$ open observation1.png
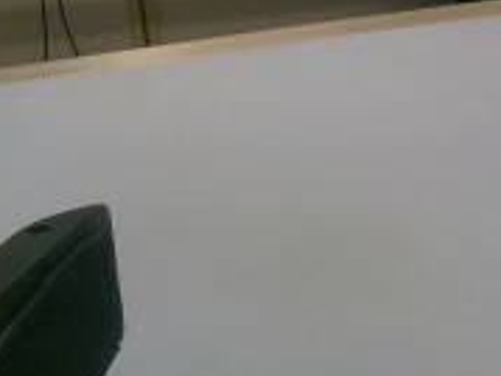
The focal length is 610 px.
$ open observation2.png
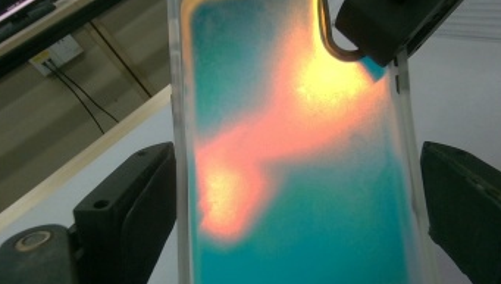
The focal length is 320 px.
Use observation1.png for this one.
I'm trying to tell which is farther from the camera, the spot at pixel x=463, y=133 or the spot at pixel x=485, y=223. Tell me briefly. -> The spot at pixel x=463, y=133 is further away.
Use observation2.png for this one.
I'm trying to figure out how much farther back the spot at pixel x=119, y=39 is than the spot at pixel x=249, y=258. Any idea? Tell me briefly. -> It's 1255 mm deeper.
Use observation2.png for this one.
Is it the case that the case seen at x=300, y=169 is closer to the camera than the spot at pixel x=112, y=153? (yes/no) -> yes
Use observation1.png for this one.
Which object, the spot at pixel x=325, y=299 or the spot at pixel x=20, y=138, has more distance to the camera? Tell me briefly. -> Farther: the spot at pixel x=20, y=138
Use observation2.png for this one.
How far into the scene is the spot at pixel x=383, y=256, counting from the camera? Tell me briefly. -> It's 86 mm away.
